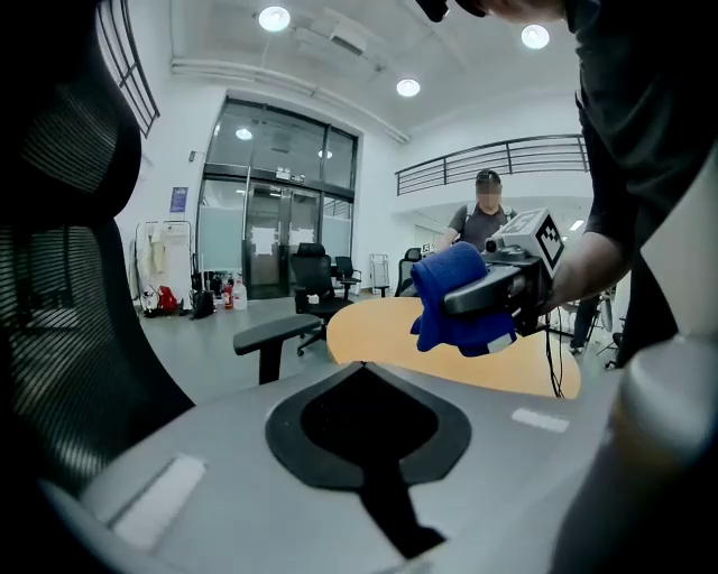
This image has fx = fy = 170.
Q1. Measure how far pixel (393, 163) and the armrest @ (275, 331) are from each other. (Unit: metres) Round it.
A1. 5.4

Q2. which one closer to camera, the cloth @ (447, 269) or pixel (298, 158)?
A2. cloth @ (447, 269)

Q3. I'd like the distance from the camera to the armrest @ (275, 331). (Unit: metres) Round it.
A3. 0.4

Q4. Depth reading at pixel (393, 163) in metres? Round it.
A4. 4.3

Q5. Estimate the camera's range to pixel (352, 164). (Unit: metres) Round it.
A5. 4.0

